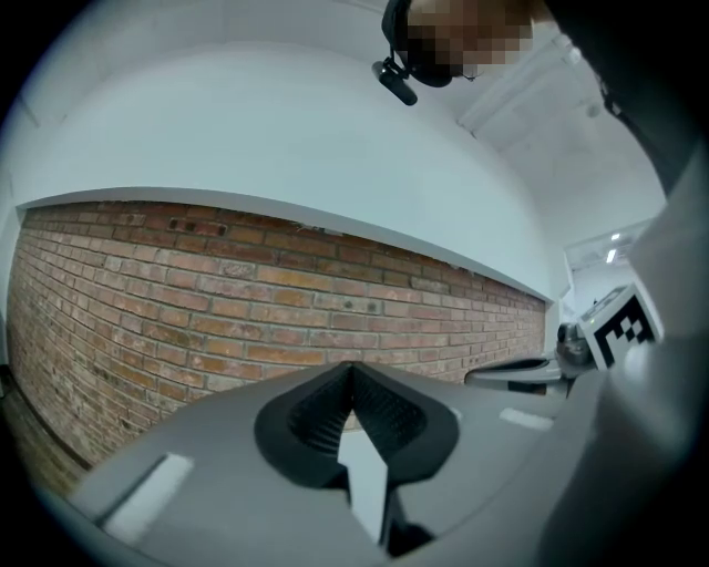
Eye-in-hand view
If you measured straight from the spot at pixel 433,215 to the spot at pixel 285,210 with a ruler, what would you get?
19.7 inches.
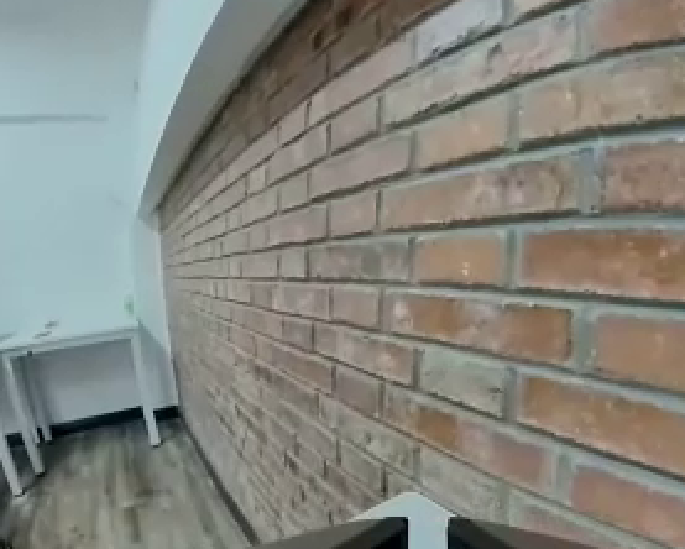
If you measured straight from the spot at pixel 161,325 to the spot at pixel 152,461 with a ruler, what would you get?
36.9 inches.
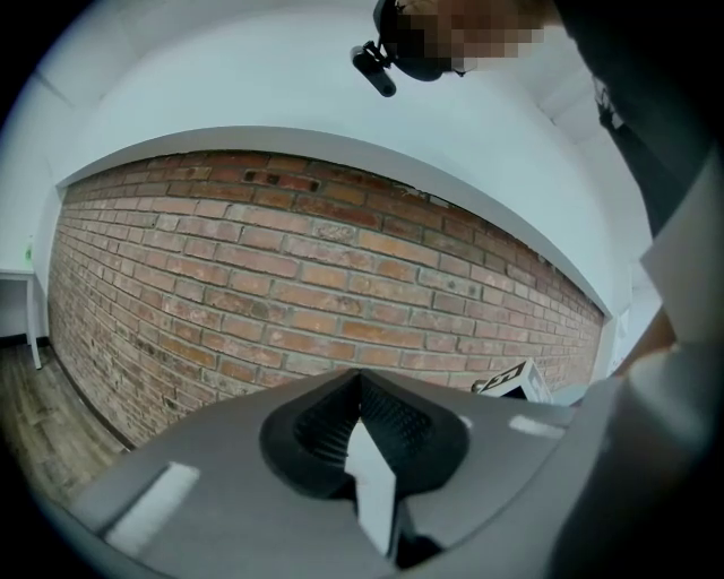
If you measured straight from the spot at pixel 385,304 to the spot at pixel 276,282 with a ruler, what would you get?
10.9 inches.
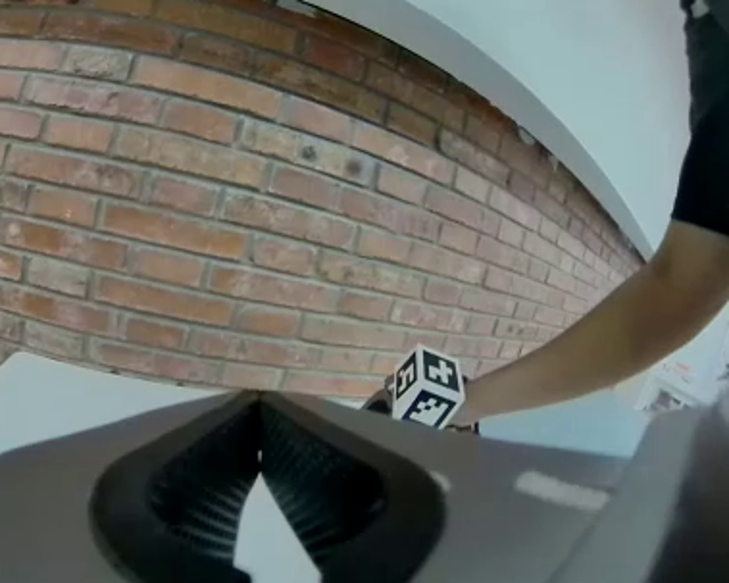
If you measured straight from the spot at pixel 464,206 to the spot at pixel 218,283 with a ruler, what would you get?
20.2 inches.
